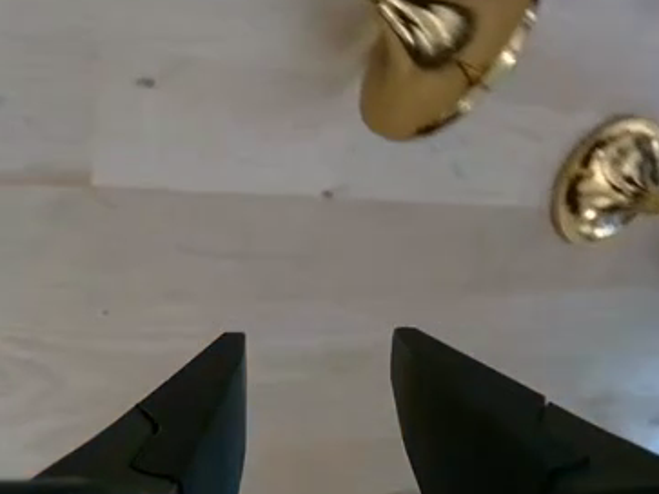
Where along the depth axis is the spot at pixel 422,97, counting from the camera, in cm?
Around 18.3 cm.
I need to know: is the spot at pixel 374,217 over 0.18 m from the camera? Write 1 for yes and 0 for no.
1
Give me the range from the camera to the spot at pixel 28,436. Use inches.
Depth: 9.1 in.
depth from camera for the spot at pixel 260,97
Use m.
Looks like 0.210 m.
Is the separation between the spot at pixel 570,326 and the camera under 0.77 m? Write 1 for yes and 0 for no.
1
